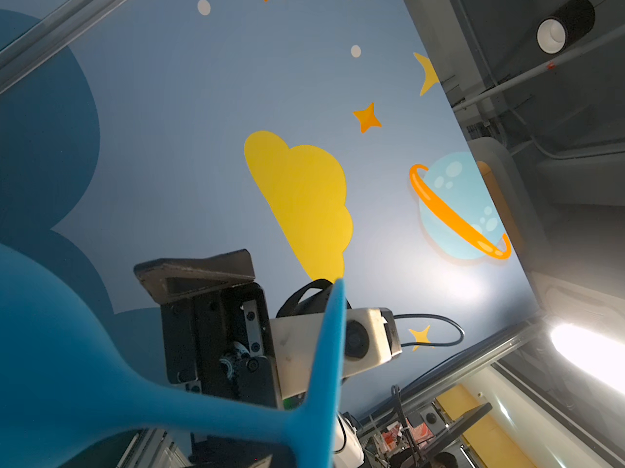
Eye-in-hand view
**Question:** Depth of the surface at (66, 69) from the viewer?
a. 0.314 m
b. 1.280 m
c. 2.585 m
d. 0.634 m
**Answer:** d

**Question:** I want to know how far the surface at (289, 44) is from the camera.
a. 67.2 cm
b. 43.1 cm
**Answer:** a

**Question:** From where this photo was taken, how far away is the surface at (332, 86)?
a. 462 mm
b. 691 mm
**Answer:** b

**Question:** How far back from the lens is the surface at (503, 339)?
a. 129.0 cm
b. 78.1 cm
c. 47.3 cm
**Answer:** b

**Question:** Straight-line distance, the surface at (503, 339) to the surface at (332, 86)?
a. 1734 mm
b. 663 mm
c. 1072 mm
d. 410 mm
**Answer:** b

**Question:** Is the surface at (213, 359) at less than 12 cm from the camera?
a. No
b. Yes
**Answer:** a

